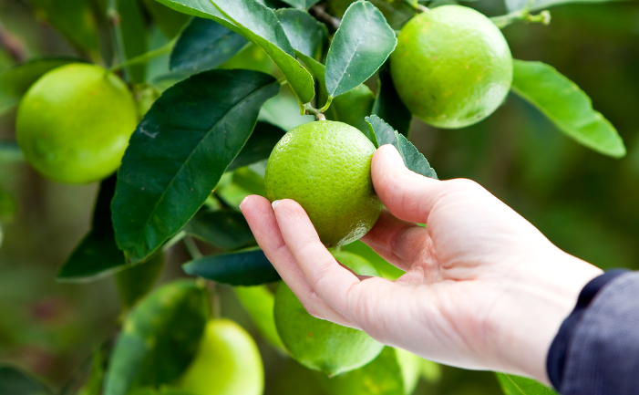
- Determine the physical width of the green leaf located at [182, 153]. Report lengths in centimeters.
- 4.9 cm
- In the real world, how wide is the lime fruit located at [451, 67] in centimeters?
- 6.3 cm
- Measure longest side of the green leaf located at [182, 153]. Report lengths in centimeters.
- 10.8 cm
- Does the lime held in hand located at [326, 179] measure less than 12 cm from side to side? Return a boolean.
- True
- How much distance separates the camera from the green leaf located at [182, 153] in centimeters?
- 34.0 cm
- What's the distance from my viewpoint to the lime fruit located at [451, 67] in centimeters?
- 35.3 cm
